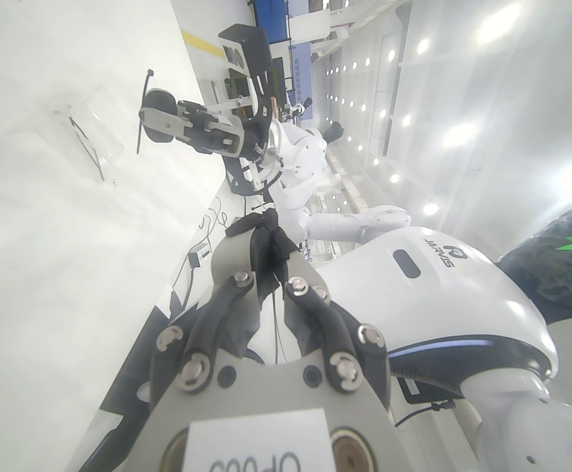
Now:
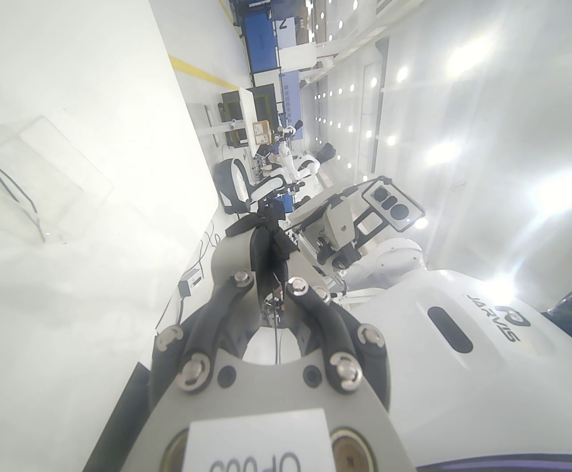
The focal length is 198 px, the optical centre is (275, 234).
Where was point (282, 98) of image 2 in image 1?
[292, 73]
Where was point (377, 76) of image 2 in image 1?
[396, 48]
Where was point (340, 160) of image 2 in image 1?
[351, 141]
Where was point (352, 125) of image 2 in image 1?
[366, 104]
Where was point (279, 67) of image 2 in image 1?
[289, 38]
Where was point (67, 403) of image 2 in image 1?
[123, 294]
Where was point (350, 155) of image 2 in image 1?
[361, 136]
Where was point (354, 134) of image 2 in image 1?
[367, 114]
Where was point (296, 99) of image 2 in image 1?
[307, 75]
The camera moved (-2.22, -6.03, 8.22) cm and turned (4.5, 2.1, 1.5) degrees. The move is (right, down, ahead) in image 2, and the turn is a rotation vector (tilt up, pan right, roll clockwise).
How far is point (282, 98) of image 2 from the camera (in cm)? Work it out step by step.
Match in image 1: (292, 73)
Lens distortion: small
Corrected for the turn = (292, 73) rotated by (-4.5, -2.1, -1.5) degrees = (280, 97)
Disparity in x = 280 − 282 = -2 px, too small to triangulate
Estimated depth ≈ 561.1 cm
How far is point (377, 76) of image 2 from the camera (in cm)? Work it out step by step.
Match in image 1: (396, 48)
Lens distortion: small
Corrected for the turn = (396, 48) rotated by (-4.5, -2.1, -1.5) degrees = (375, 76)
Disparity in x = 375 − 377 = -2 px, too small to triangulate
Estimated depth ≈ 472.0 cm
